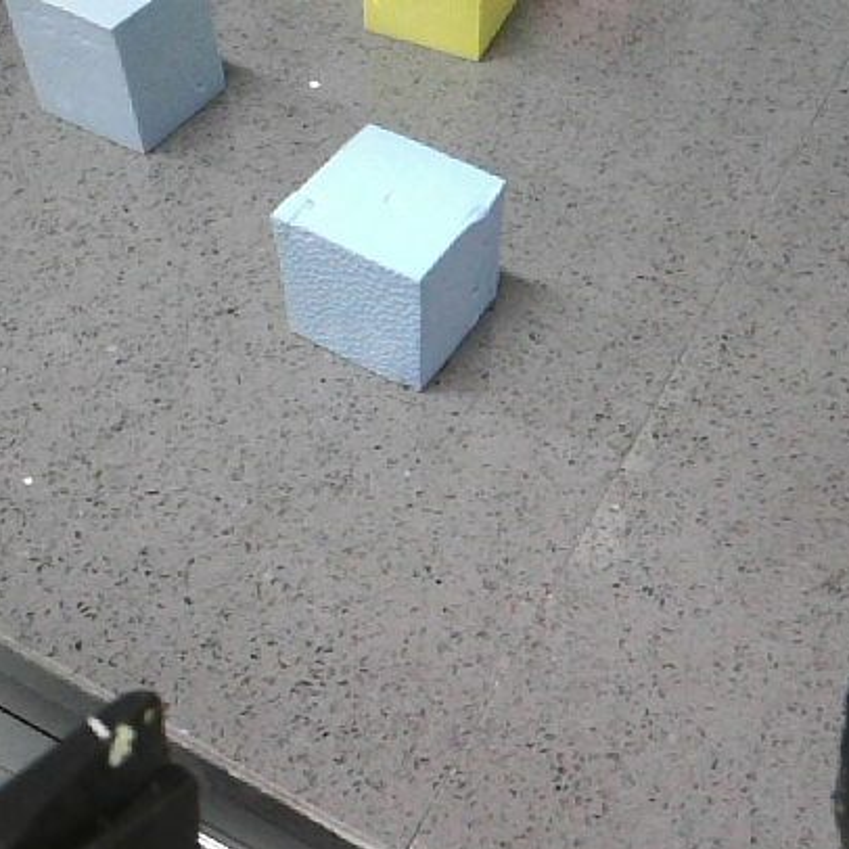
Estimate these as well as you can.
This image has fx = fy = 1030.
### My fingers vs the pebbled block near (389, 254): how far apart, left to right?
Left by 1.5 inches.

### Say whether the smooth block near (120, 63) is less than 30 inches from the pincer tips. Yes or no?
Yes.

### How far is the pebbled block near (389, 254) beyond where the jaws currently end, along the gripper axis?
10.0 inches.

